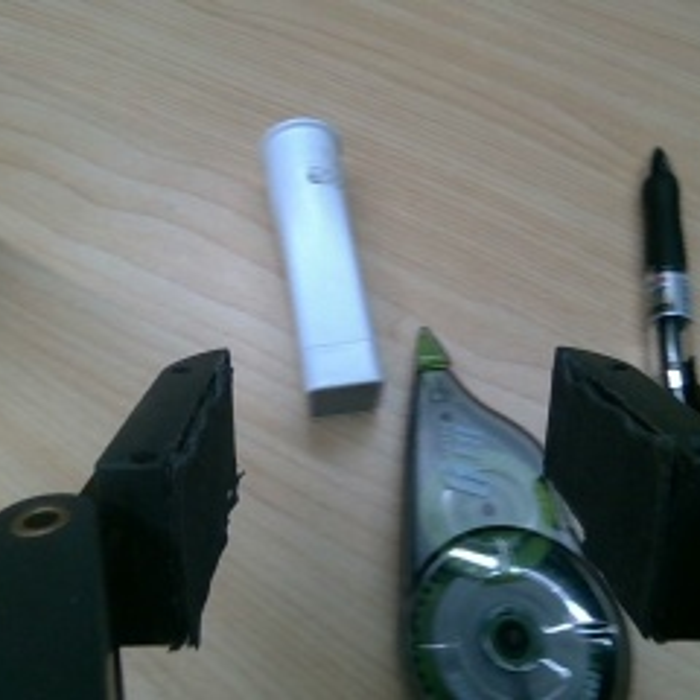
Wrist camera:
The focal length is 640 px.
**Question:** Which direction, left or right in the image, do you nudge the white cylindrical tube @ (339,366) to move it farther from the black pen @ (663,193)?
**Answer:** left

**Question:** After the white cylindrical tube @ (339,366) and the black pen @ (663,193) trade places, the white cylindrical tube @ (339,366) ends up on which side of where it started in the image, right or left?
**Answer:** right

